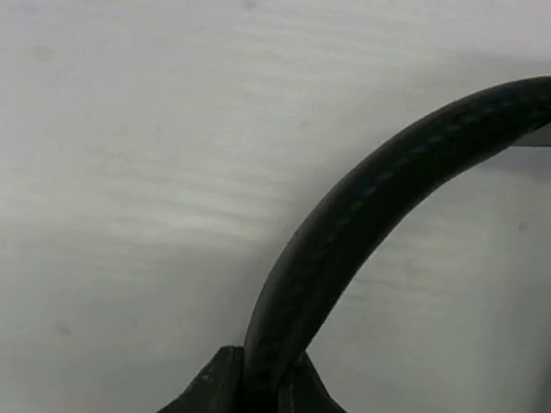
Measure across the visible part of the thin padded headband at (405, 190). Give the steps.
Actual span ≈ 7.2 cm
Opposite edges: (245, 347), (518, 81)
Span in the image = √((518 - 245)² + (347 - 81)²) = 381 px
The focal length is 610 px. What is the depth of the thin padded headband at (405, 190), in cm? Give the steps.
Distance from the camera = focal length × actual span / span in the image = 610 × 7.2 / 381 = 11.5 cm
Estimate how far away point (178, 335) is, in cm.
14.5
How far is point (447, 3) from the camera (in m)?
0.156
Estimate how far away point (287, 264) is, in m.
0.113
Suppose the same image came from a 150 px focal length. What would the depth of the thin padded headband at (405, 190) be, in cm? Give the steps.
Distance from the camera = focal length × actual span / span in the image = 150 × 7.2 / 381 = 2.8 cm
